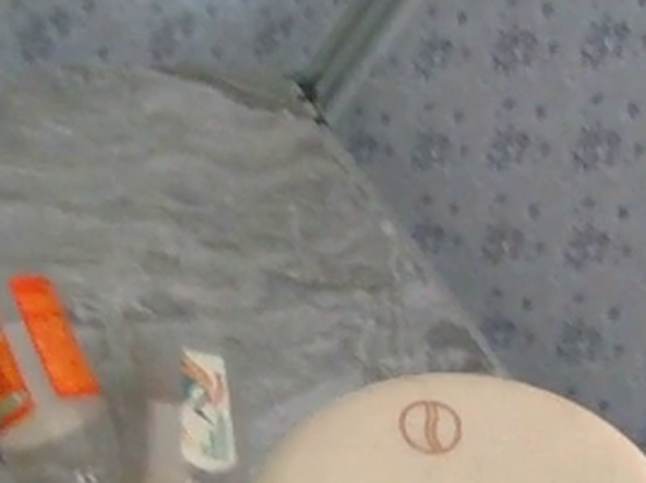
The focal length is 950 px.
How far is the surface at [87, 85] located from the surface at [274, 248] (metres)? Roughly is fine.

0.19

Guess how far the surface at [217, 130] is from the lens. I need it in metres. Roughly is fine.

0.80

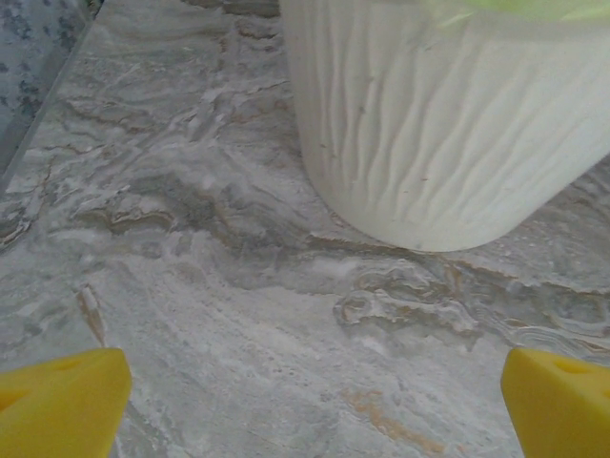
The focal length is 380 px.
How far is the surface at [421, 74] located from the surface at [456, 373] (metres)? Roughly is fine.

0.20

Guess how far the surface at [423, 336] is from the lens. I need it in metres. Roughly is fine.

0.27

